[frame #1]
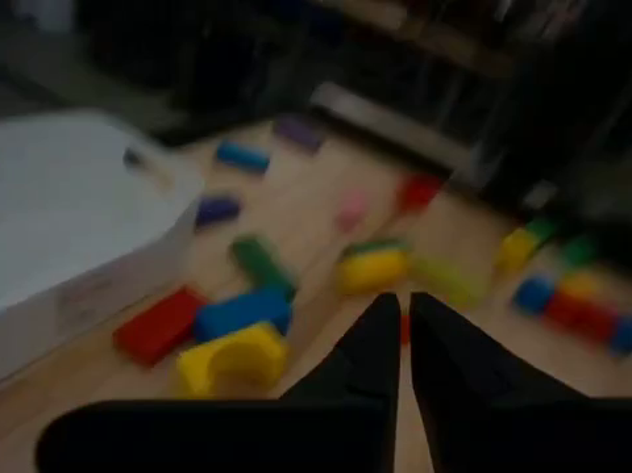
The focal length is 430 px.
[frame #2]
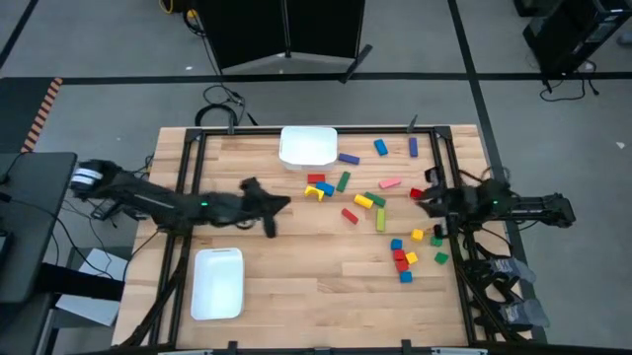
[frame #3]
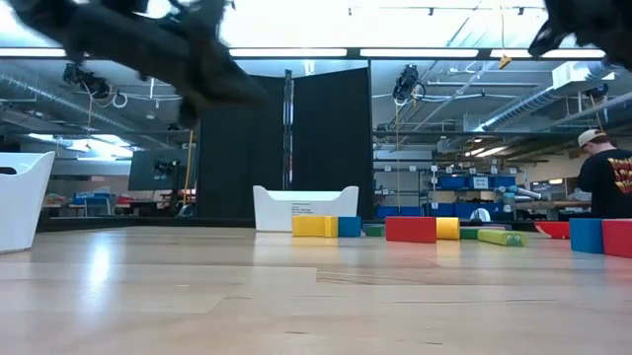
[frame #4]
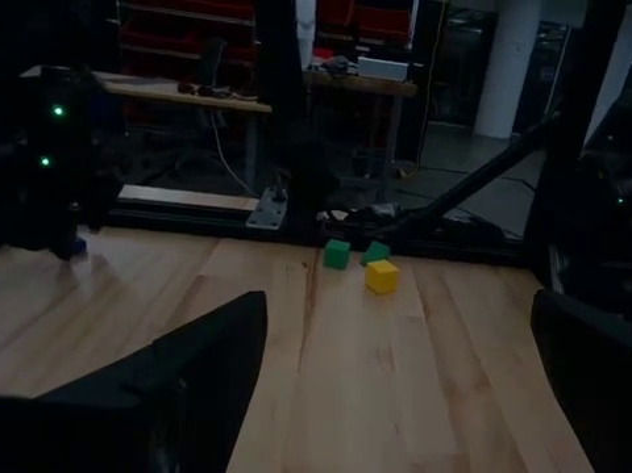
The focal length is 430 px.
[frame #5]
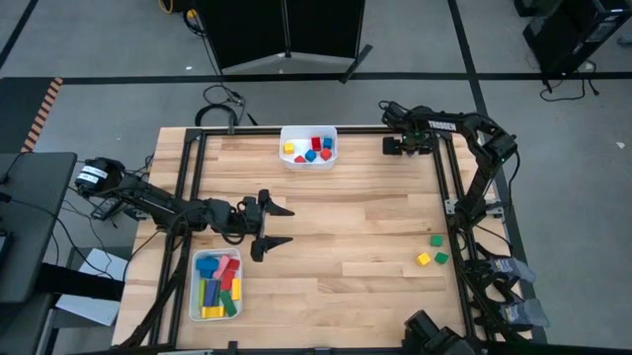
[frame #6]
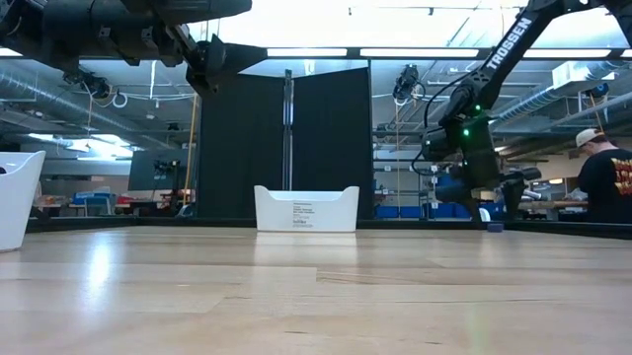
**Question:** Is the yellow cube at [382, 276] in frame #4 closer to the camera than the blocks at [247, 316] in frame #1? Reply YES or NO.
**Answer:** NO

